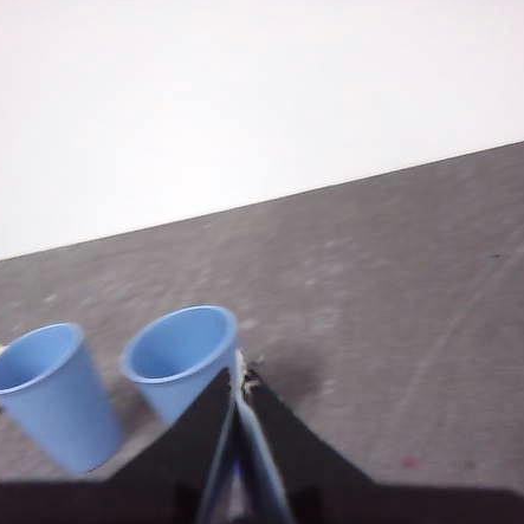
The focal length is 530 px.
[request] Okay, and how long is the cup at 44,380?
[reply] About 0.123 meters
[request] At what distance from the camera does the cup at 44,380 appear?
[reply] About 0.389 meters
